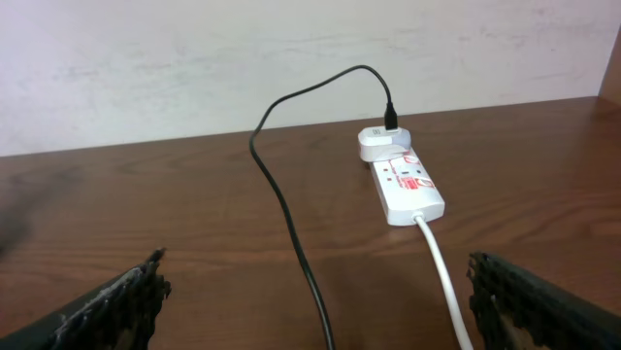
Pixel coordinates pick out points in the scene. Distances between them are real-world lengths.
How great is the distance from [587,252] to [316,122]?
44.3cm

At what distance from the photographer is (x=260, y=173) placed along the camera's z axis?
478mm

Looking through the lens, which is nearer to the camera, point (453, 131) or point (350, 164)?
point (350, 164)

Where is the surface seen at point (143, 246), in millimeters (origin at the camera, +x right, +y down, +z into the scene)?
(-192, 85, 366)

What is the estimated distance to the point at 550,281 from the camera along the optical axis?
26.9 cm

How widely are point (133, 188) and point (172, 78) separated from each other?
211 millimetres

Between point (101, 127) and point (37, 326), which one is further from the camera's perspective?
point (101, 127)

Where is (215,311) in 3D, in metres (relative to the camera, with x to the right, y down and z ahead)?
(-0.082, 0.124, 0.281)

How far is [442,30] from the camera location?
541 millimetres

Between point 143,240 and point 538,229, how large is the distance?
0.44m

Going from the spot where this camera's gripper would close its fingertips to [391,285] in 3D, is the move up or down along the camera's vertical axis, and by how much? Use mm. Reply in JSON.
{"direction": "down", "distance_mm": 67}

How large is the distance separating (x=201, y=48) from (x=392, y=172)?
1.271ft

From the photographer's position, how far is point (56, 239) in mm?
395

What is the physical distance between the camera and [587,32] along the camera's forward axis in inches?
21.50

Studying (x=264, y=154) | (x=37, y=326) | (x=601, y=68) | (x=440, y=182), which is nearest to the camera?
(x=37, y=326)

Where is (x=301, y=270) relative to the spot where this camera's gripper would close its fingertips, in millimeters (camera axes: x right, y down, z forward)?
(-6, 61, 216)

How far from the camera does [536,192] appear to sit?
1.224ft

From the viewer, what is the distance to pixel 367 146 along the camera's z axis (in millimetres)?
419

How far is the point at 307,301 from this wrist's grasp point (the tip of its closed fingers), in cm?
20.1

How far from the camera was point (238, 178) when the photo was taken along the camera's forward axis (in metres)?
0.47

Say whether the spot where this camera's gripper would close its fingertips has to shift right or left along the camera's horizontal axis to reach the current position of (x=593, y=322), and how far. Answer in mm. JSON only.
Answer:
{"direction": "right", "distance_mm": 52}

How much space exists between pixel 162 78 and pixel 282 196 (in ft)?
1.10

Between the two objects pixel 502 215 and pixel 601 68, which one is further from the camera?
pixel 601 68

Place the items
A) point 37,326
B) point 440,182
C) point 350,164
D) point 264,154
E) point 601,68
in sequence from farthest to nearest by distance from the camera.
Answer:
point 601,68, point 264,154, point 350,164, point 440,182, point 37,326

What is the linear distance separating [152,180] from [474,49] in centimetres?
59.4

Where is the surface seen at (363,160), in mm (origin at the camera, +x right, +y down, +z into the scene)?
(85, -19, 478)

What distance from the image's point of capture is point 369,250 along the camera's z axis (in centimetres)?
32.3
